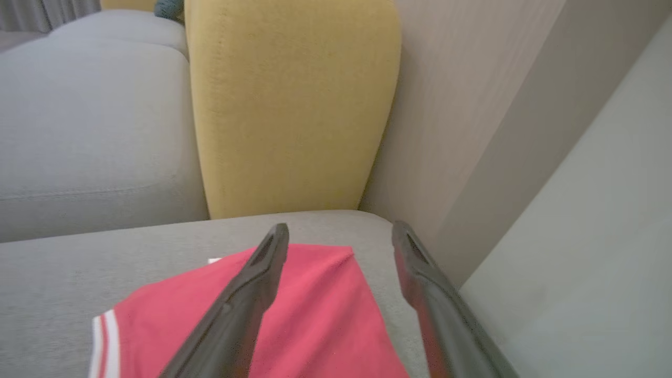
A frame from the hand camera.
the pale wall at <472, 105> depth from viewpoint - 13.1 inches
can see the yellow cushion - yes
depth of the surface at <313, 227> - 14.8 inches
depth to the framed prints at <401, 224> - framed prints not found
